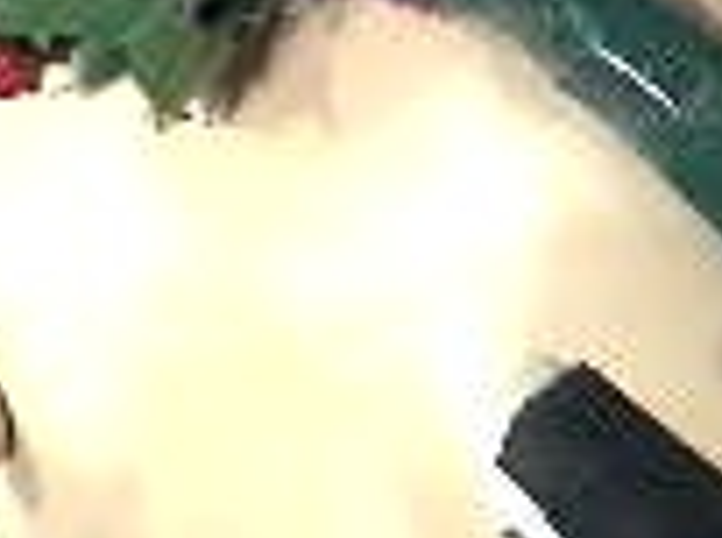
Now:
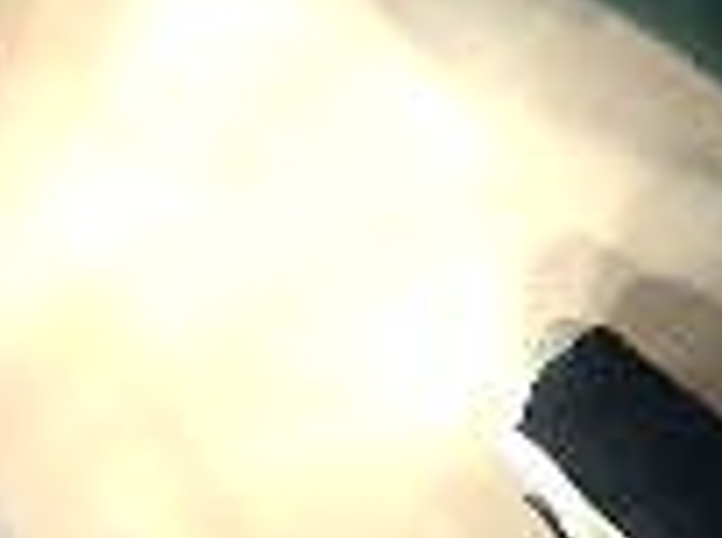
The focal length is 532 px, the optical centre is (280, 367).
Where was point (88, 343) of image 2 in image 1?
[365, 336]
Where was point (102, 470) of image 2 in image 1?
[325, 433]
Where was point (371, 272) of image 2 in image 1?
[604, 322]
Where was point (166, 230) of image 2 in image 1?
[475, 276]
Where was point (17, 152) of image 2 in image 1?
[346, 197]
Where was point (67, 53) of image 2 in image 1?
[426, 152]
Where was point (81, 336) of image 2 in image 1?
[358, 331]
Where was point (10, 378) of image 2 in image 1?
[244, 355]
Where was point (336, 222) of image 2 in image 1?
[592, 295]
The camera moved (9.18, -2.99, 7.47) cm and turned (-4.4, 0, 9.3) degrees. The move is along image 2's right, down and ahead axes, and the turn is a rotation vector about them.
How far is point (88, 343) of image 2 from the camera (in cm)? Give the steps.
Same point in image 1: (365, 336)
Lens distortion: small
Without the rotation = (365, 336) rotated by (4.4, 0, -9.3) degrees = (356, 281)
Shift in x = 356 - 88 = 268 px
Pixels from centre = 356 - 280 = 76 px
Depth = (focal length × move right - pixels from centre × move ahead) / shift = (532 × 9.18 - 76 × 7.47) / 268 = (4883.76 - 567.72) / 268 = 4316.04 / 268 = 16.1 cm
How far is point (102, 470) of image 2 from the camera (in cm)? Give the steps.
Same point in image 1: (325, 433)
Lens distortion: small
Without the rotation = (325, 433) rotated by (4.4, 0, -9.3) degrees = (331, 384)
Shift in x = 331 - 102 = 229 px
Pixels from centre = 331 - 280 = 51 px
Depth = (focal length × move right - pixels from centre × move ahead) / shift = (532 × 9.18 - 51 × 7.47) / 229 = (4883.76 - 380.97) / 229 = 4502.79 / 229 = 19.7 cm
